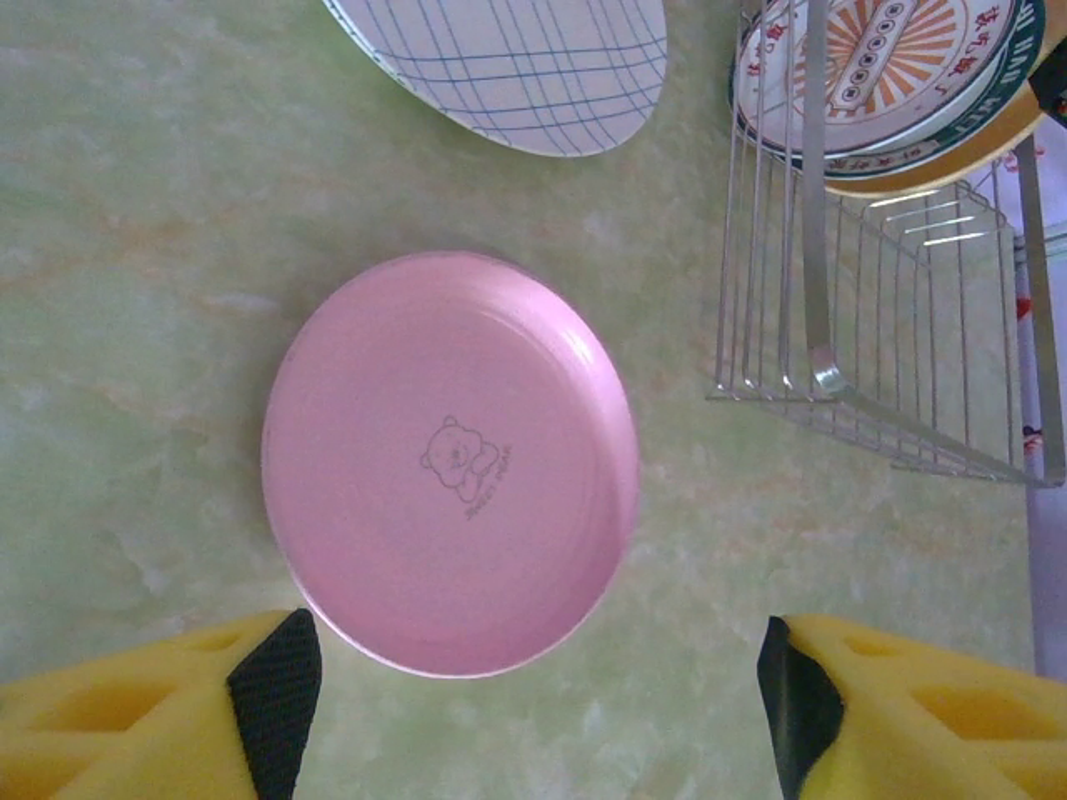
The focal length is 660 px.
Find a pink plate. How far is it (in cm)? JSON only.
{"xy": [450, 462], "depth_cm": 32.7}
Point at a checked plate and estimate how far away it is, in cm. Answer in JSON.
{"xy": [525, 69], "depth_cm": 37.8}
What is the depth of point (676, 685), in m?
0.393
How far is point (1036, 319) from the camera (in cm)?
53.2
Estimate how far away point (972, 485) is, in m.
0.647
